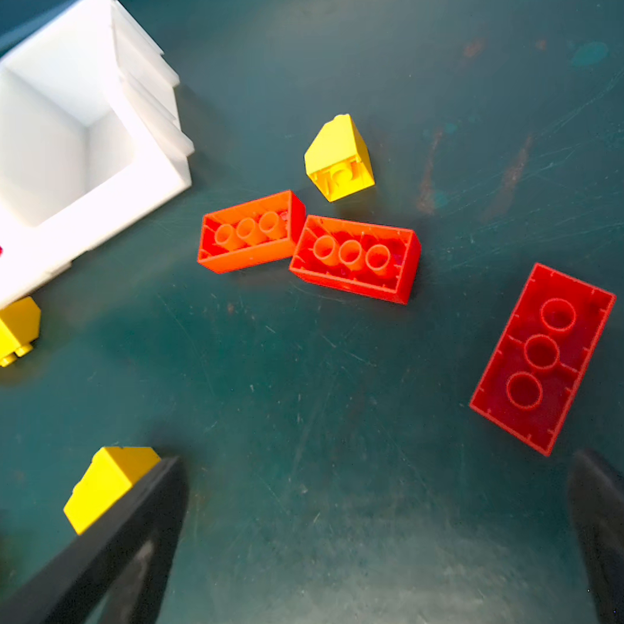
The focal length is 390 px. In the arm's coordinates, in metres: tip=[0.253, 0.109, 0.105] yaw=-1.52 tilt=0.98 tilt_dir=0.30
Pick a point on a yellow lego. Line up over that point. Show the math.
Yellow lego: pixel (338, 165)
Spot straight below the gripper: (433, 472)
Error right in the image ≈ -0.035 m
Error up in the image ≈ 0.149 m
Image right, in the arm's axes = (cos(yaw), sin(yaw)) = (cos(-1.52), sin(-1.52)) = (0.051, -0.999)
Image up, in the arm's axes = (-sin(yaw), cos(yaw)) = (0.999, 0.051)
Move = error right × image right + error up × image up = -0.035 × (0.051, -0.999) + 0.149 × (0.999, 0.051) = (0.147, 0.043) m
Goal = tip + move = (0.253, 0.109) + (0.147, 0.043) = (0.400, 0.152) m
Length of the move = √(0.147² + 0.043²) = 0.153 m
Lined up already (within 0.02 m)? 0.153 ≥ 0.02, so no
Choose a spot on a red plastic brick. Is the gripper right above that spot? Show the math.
Red plastic brick: pixel (549, 339)
Spot straight below the gripper: (433, 472)
Error right in the image ≈ 0.056 m
Error up in the image ≈ 0.044 m
Image right, in the arm's axes = (cos(yaw), sin(yaw)) = (cos(-1.52), sin(-1.52)) = (0.051, -0.999)
Image up, in the arm's axes = (-sin(yaw), cos(yaw)) = (0.999, 0.051)
Move = error right × image right + error up × image up = 0.056 × (0.051, -0.999) + 0.044 × (0.999, 0.051) = (0.047, -0.054) m
Goal = tip + move = (0.253, 0.109) + (0.047, -0.054) = (0.300, 0.055) m
Length of the move = √(0.047² + (-0.054)²) = 0.072 m
Lined up (within 0.02 m)? 0.072 ≥ 0.02, so no
